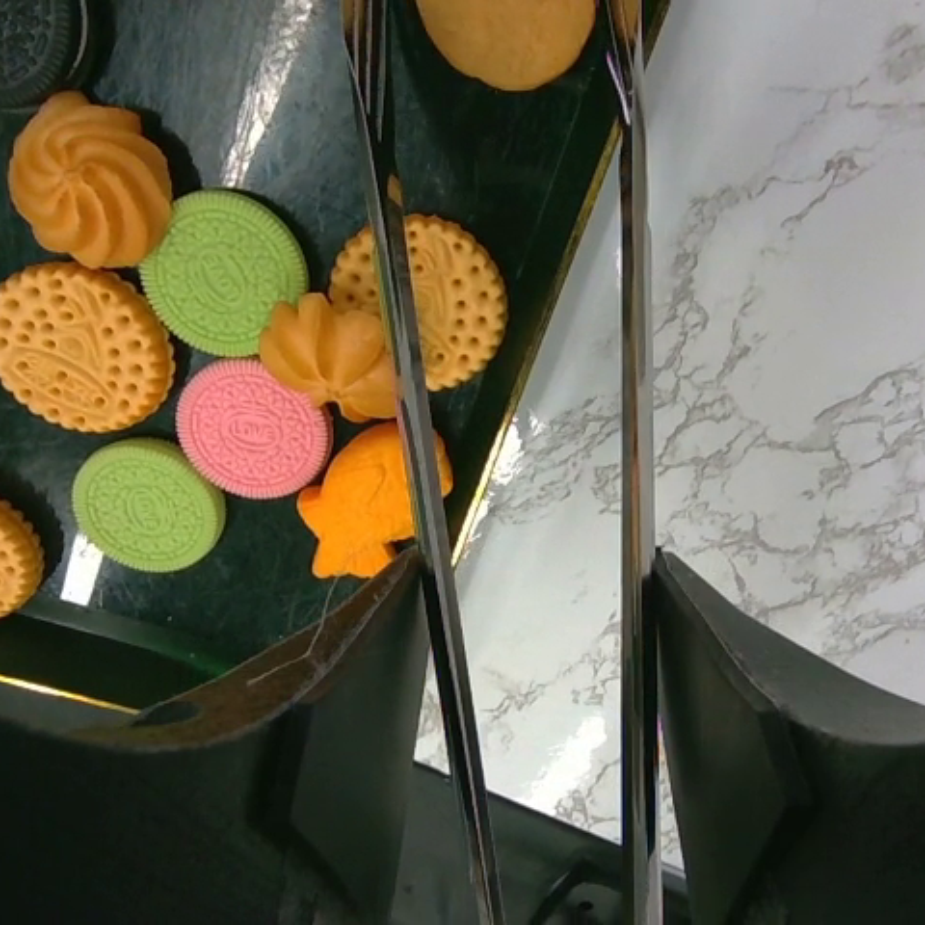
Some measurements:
Relative to where the hand is now, is the round orange cookie @ (457,280) left or right? Answer in a sentence.

Relative to my fingers, the round orange cookie @ (457,280) is on my left.

With 100 mm more along my pointing direction, would I still be short of the pink cookie @ (251,432)?

No

Relative to where the hand is now, is the pink cookie @ (251,432) left or right? Answer in a sentence.

To center on the pink cookie @ (251,432), the arm must translate left.

